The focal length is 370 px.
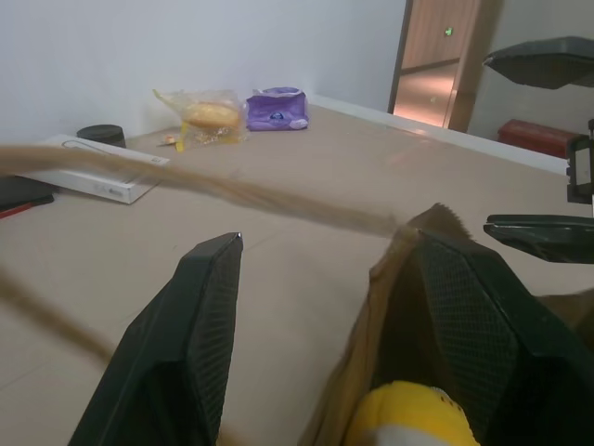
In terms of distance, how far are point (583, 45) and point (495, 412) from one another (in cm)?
19.7

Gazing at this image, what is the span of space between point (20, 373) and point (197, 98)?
52.8 cm

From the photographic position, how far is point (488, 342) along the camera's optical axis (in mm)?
65

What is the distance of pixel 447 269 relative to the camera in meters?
0.08

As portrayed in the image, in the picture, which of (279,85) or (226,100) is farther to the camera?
(279,85)

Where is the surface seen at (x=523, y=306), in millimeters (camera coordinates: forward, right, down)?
(63, 40, 14)

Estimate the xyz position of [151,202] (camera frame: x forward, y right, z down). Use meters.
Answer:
(0.473, -0.189, -0.028)

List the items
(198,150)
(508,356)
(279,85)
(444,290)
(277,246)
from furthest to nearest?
(279,85)
(198,150)
(277,246)
(444,290)
(508,356)

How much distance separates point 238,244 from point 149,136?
67.0cm

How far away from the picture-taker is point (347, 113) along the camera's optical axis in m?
0.88

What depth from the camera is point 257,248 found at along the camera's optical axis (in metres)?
0.39

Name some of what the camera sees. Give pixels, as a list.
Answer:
- wooden door [445, 56]

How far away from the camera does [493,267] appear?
0.07m

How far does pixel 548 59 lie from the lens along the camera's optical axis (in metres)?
0.18

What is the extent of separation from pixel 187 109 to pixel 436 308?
646 mm

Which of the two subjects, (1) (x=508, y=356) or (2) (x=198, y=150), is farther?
(2) (x=198, y=150)

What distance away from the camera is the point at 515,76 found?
0.649 ft

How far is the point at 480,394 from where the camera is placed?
0.221 feet
